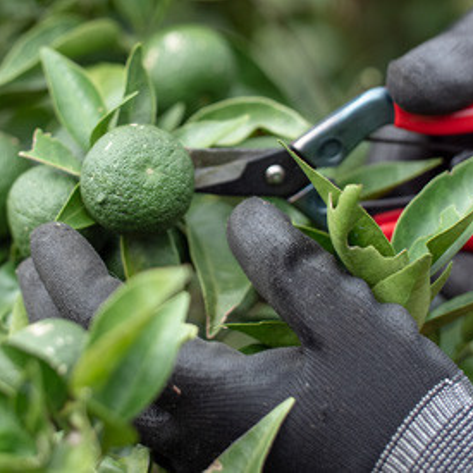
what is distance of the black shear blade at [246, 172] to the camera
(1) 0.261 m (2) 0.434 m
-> 2
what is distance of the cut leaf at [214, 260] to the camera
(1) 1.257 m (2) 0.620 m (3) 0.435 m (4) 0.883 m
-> 3
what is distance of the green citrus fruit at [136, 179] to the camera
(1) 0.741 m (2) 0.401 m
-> 2
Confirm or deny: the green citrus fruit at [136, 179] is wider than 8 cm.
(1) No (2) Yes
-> 1
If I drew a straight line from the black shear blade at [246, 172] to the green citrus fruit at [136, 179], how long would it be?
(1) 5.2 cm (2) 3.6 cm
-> 1
